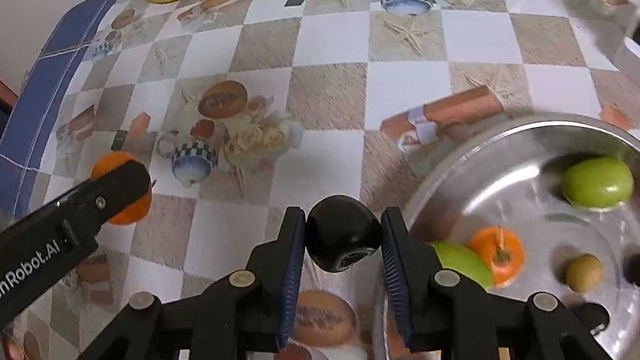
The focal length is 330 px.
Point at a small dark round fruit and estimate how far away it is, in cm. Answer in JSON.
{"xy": [344, 238], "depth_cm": 10.9}
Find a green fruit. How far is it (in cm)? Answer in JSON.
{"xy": [597, 181], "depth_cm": 16.0}
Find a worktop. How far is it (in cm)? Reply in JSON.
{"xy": [476, 42], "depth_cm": 25.9}
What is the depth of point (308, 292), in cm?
20.1
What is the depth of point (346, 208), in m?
0.115
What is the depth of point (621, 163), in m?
0.159
